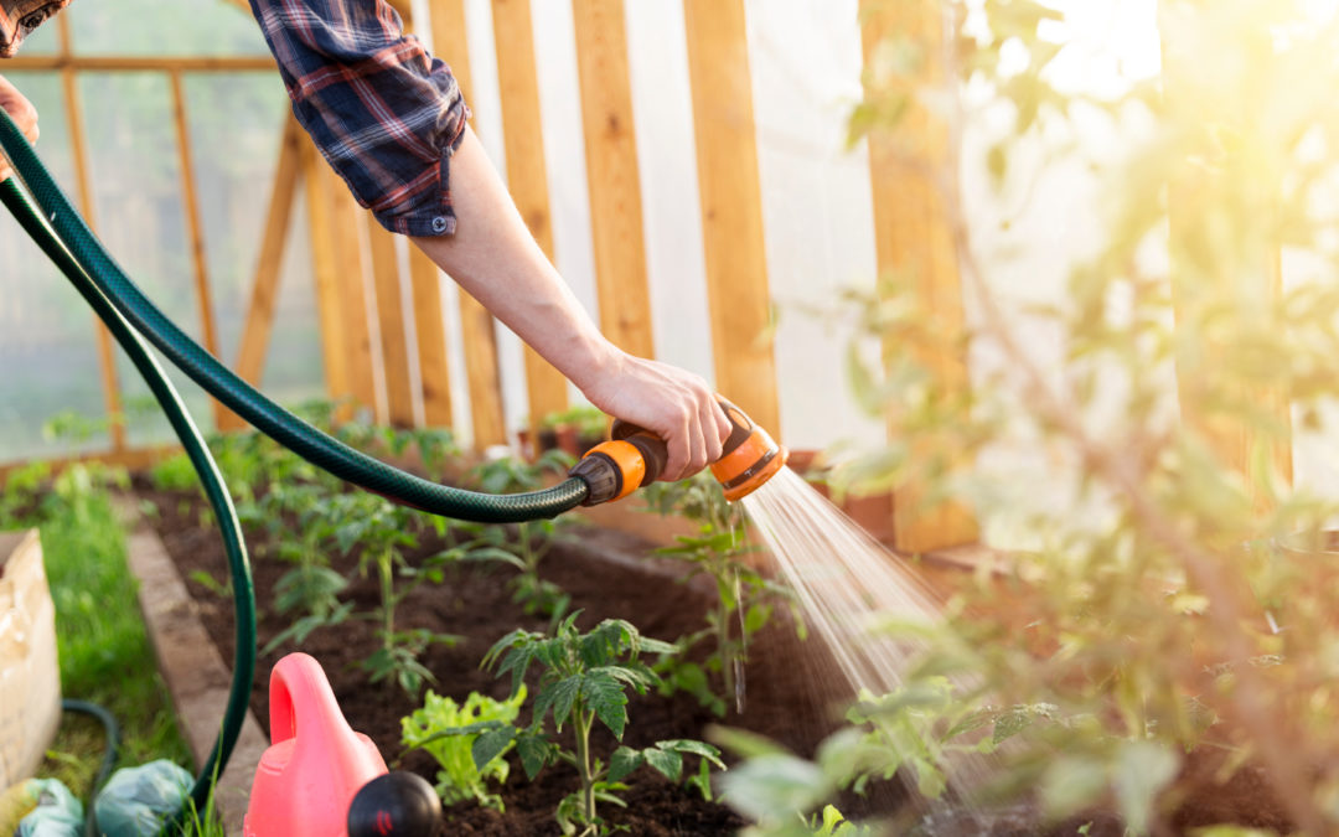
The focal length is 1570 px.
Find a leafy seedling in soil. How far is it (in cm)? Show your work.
Pixel: (584, 702)
Edges: (533, 633), (624, 804)
Apparent span = sqrt((624 - 533)**2 + (804 - 633)**2) = 194 px
True span ~ 20.0 cm
Distance from the camera = focal length * true span / apparent span = 1570 * 20.0 / 194 = 161.9 cm
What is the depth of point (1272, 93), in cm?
106.4
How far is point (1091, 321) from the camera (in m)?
1.03
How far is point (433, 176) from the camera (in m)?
1.51
